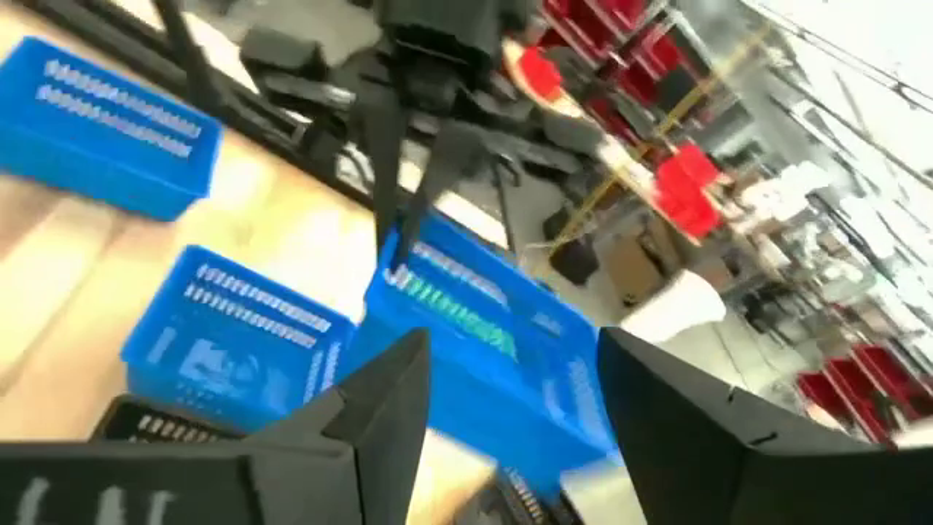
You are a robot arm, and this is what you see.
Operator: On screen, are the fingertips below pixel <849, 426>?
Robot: no
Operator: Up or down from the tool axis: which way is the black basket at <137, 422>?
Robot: down
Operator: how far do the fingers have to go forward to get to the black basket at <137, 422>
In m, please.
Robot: 0.131 meters
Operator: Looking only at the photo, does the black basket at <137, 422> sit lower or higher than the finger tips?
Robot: lower
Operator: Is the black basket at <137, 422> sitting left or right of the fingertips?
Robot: left
